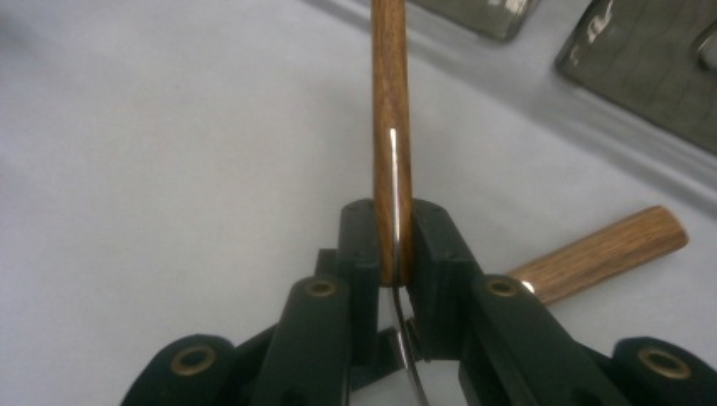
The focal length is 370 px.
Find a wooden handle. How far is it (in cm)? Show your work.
Pixel: (646, 235)
Endpoints: (589, 235), (607, 277)
Apparent size = sqrt((607 - 589)**2 + (277 - 235)**2) = 46 px
Actual size ~ 1.4 cm
Distance from the camera = focal length * actual size / apparent size = 370 * 1.4 / 46 = 11.3 cm
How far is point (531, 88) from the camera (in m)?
0.157
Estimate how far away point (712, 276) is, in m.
0.128
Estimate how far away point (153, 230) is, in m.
0.140
